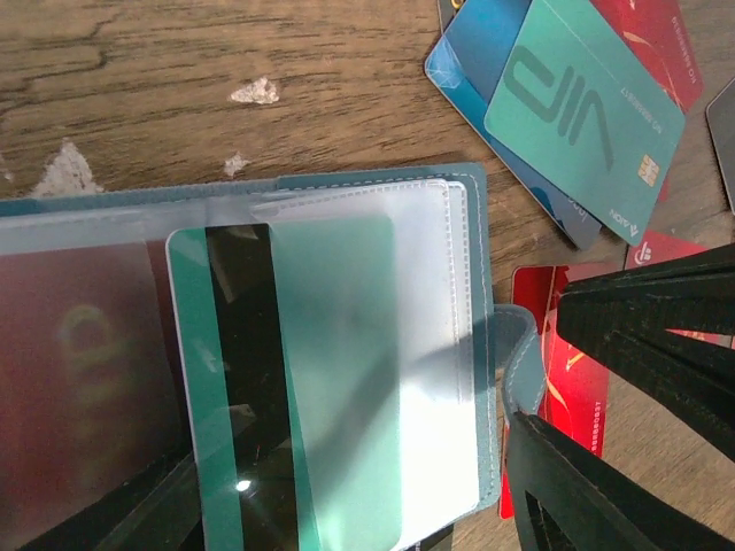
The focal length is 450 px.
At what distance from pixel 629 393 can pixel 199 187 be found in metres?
0.179

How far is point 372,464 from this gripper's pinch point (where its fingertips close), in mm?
14

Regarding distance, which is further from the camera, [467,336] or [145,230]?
[467,336]

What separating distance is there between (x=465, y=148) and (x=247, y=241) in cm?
7.0

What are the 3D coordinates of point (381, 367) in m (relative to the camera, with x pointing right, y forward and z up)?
(0.002, 0.105, -0.021)

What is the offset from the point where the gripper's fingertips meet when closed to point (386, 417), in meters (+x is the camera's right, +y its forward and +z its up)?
(0.003, 0.012, 0.002)

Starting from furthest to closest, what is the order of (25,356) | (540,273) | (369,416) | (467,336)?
(540,273) > (467,336) > (369,416) > (25,356)

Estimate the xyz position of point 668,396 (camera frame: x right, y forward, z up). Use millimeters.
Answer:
(80, 120, -32)

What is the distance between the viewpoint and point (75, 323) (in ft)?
0.270

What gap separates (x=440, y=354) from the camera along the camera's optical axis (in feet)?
0.385

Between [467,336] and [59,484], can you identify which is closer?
[59,484]

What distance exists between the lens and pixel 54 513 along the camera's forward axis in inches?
3.26

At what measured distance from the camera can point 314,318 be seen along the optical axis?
9.3cm

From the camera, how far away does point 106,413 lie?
8.6 centimetres

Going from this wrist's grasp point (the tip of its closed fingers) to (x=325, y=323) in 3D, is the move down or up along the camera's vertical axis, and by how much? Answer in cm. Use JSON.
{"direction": "up", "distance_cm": 2.6}

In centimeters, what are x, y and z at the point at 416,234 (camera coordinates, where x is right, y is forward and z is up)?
(1.1, 10.9, 1.1)

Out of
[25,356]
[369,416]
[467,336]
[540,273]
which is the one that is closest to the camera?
[25,356]

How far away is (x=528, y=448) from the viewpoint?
82 millimetres

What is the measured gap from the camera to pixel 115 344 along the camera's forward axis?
8.6 centimetres

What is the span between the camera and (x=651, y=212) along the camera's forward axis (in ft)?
0.569

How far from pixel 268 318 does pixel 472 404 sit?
0.068 m

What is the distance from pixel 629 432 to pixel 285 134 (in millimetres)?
180

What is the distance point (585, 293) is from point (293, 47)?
0.103 meters

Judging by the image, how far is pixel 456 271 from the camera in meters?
0.119

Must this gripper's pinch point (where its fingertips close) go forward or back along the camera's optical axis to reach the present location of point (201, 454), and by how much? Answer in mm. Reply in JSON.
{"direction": "back", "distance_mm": 20}

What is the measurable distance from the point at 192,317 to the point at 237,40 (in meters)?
0.058
